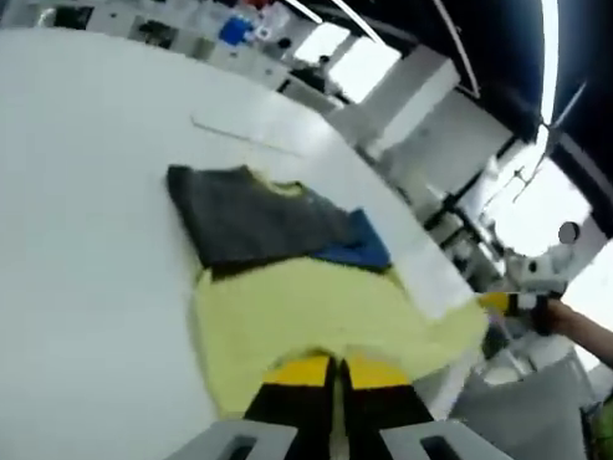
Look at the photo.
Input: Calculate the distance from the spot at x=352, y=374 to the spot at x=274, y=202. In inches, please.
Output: Approx. 11.8 in.
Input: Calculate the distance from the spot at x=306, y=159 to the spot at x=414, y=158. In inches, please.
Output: Approx. 186.8 in.
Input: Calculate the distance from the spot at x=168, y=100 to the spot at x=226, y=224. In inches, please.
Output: Approx. 14.1 in.
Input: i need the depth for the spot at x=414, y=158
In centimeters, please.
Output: Approx. 469.6 cm.
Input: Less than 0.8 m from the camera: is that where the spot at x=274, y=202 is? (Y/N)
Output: Y.
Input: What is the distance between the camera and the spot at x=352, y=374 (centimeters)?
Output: Approx. 8.8 cm.
